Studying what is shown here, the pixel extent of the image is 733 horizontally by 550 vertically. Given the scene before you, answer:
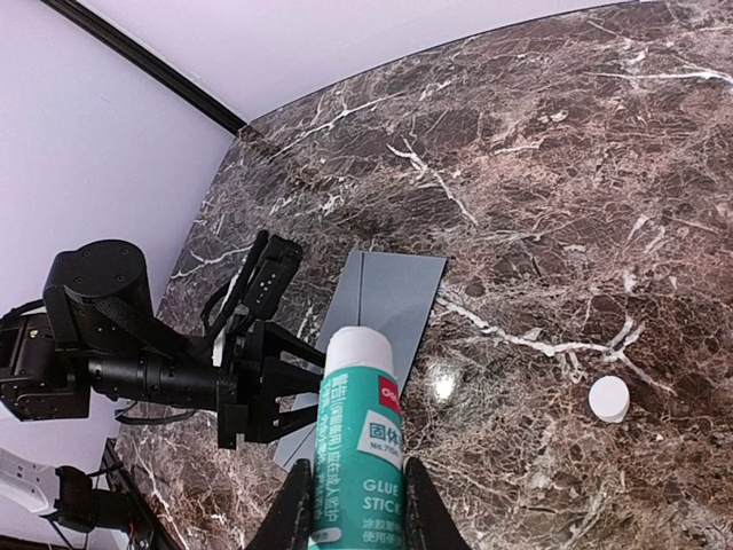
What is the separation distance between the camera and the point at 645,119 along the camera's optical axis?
0.24 metres

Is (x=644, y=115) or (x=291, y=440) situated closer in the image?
(x=644, y=115)

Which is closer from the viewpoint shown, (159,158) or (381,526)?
(381,526)

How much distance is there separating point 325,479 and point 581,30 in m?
0.45

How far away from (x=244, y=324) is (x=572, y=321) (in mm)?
220

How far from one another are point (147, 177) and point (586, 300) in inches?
30.15

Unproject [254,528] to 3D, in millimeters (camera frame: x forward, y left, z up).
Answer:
(317, 98, -245)

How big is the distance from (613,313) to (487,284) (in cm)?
9.7

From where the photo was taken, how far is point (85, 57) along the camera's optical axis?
0.56 meters

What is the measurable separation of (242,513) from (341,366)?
0.33 metres

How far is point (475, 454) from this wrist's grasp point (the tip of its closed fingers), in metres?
0.17

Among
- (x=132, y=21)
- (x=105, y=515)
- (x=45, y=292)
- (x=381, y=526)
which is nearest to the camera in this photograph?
(x=381, y=526)

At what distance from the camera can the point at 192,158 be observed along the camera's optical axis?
0.77 metres

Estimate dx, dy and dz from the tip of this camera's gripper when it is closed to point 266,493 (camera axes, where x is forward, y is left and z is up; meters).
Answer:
(0.235, 0.086, -0.155)

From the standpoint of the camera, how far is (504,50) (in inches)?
14.52

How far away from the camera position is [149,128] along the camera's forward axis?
686 millimetres

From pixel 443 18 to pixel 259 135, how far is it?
397 mm

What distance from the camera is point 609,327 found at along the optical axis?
0.689ft

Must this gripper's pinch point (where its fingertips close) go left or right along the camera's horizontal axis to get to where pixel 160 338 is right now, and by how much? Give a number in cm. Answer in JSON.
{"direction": "left", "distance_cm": 13.3}

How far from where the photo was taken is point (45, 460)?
0.53 meters

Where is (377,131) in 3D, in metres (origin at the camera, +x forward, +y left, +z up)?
(0.450, -0.025, 0.173)

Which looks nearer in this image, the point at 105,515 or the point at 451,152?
the point at 451,152

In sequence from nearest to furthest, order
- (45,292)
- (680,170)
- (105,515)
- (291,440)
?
(45,292) < (680,170) < (291,440) < (105,515)

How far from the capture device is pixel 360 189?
42.3 cm

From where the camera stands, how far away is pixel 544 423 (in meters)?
0.21

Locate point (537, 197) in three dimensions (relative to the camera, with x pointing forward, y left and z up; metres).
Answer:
(0.280, -0.142, 0.061)

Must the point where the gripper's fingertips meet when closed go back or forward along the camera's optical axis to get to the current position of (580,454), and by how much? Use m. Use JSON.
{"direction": "forward", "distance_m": 0.097}
